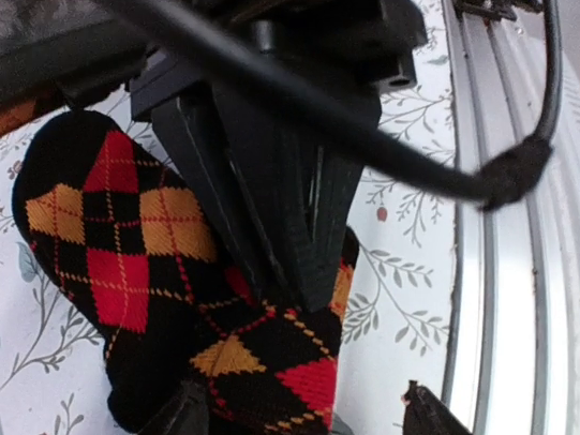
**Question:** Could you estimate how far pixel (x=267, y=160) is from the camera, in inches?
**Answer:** Looks like 3.7 inches.

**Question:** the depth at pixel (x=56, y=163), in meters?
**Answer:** About 0.164 meters from the camera.

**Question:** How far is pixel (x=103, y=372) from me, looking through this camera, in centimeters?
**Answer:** It's 13.3 centimeters away.

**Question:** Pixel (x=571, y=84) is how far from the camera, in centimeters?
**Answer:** 23.6 centimeters from the camera.

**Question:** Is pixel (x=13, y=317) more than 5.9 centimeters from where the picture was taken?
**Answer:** Yes

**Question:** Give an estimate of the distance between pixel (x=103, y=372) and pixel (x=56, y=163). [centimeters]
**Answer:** Best guess: 10.7 centimeters.

